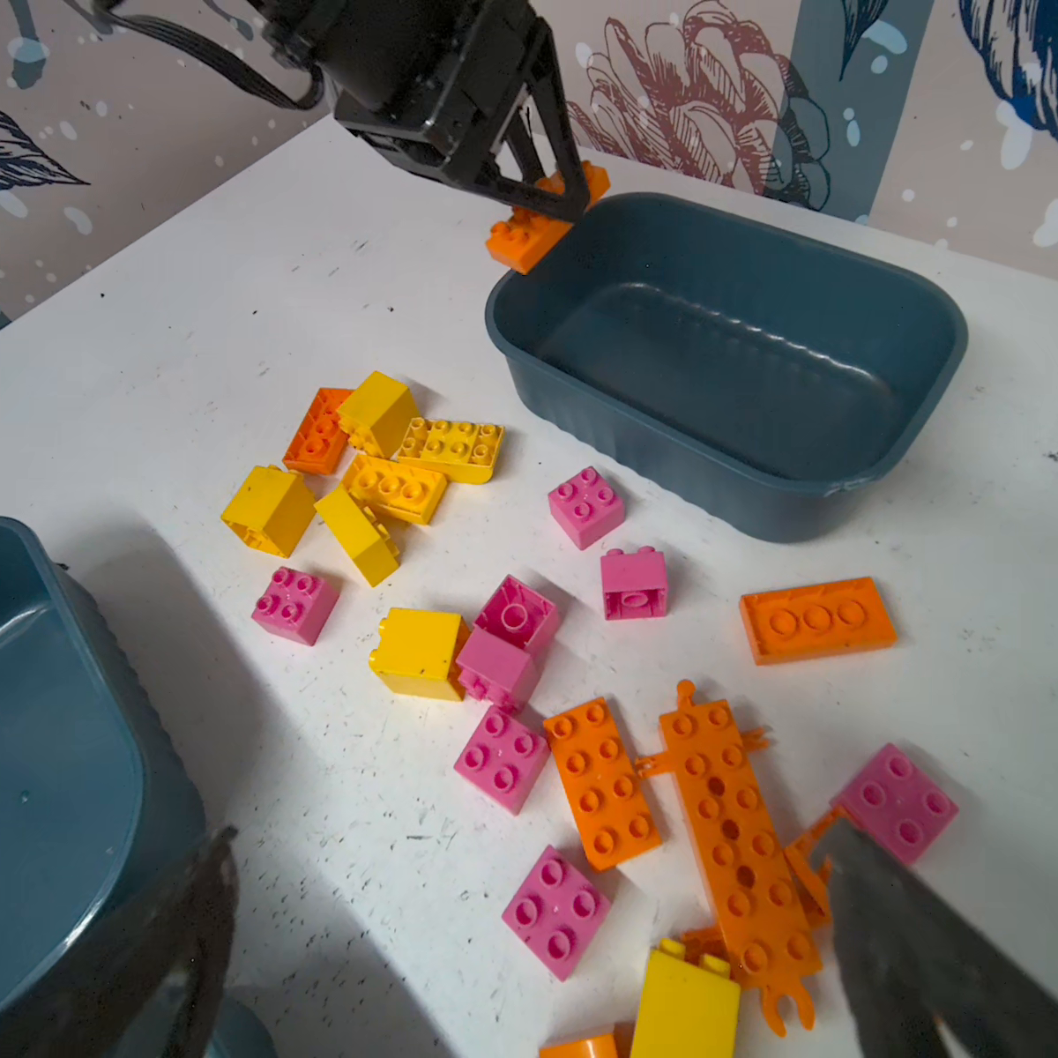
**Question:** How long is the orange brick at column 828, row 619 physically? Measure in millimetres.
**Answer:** 66 mm

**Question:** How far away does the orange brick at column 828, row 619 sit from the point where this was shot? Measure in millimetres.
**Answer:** 285 mm

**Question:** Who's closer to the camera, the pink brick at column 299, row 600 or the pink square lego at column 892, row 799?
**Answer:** the pink square lego

